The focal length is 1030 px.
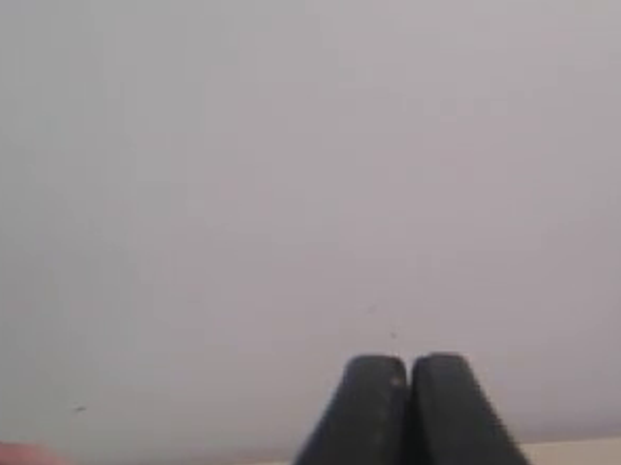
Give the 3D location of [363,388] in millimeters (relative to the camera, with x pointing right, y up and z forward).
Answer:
(5, -16, 107)

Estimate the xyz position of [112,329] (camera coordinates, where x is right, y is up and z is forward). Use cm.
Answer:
(-12.6, -6.1, 68.9)

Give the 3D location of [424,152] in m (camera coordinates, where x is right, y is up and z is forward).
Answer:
(0.072, 0.050, 0.652)

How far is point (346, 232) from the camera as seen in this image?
2.204 feet

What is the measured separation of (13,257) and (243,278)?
0.460 ft

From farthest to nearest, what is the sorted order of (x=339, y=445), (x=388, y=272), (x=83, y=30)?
1. (x=388, y=272)
2. (x=83, y=30)
3. (x=339, y=445)

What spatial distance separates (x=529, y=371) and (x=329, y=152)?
8.53 inches

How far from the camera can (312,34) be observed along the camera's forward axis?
617 mm

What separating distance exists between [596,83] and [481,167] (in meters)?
0.091

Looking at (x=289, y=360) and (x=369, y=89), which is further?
(x=289, y=360)

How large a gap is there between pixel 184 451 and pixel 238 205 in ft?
0.594

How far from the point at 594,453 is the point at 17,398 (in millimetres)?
380

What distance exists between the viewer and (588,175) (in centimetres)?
66.6

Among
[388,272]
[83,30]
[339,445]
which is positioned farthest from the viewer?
[388,272]

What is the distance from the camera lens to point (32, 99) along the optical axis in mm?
625

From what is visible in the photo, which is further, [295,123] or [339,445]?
[295,123]

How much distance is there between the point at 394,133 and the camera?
0.646 m

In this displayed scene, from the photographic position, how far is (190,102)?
630 millimetres

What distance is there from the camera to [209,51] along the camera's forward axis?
2.028 ft

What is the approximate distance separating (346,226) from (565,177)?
146 millimetres

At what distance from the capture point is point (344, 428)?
98 mm

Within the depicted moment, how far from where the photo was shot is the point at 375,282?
2.256 feet

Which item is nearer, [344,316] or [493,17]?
[493,17]
